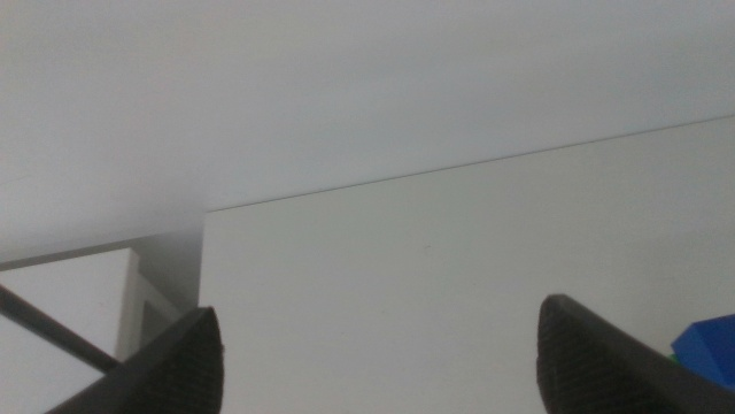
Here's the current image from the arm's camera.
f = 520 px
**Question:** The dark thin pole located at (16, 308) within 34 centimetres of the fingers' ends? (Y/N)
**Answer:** N

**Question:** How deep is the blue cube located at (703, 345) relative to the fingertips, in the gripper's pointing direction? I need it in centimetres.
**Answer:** 24.1 centimetres

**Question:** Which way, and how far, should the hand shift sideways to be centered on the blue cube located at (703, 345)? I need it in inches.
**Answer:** Right: 10.2 inches

